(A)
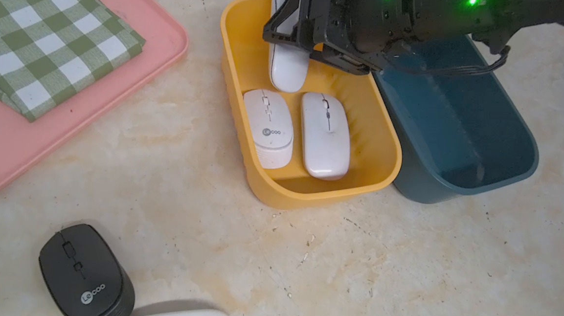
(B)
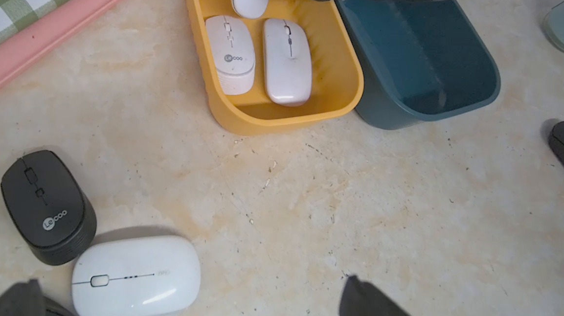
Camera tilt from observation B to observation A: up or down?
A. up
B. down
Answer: A
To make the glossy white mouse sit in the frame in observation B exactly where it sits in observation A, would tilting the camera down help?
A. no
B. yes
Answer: A
